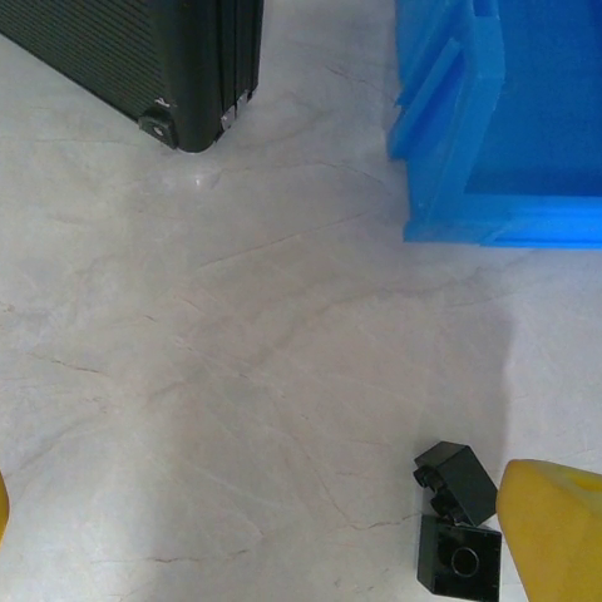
If the photo were rotated 360 degrees, which side would the blue tray at pixel (523, 132) end up on, left or right?
Right
To slide the blue tray at pixel (523, 132) to the horizontal centre of the photo, which way should it move, right or left?
Left
